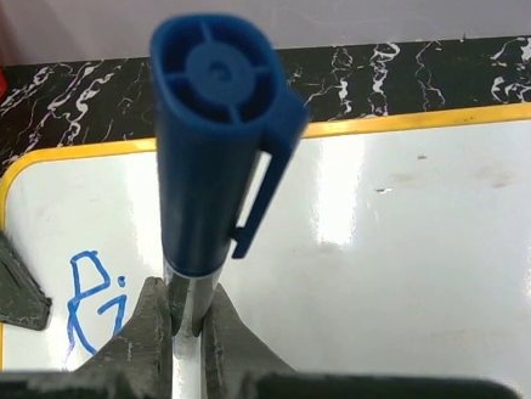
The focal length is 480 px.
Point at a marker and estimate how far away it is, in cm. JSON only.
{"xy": [229, 107], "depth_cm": 4.9}
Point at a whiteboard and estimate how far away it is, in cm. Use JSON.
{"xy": [414, 252], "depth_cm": 16.7}
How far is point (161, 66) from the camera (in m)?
0.048
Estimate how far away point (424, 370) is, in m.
0.159
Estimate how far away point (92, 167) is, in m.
0.212
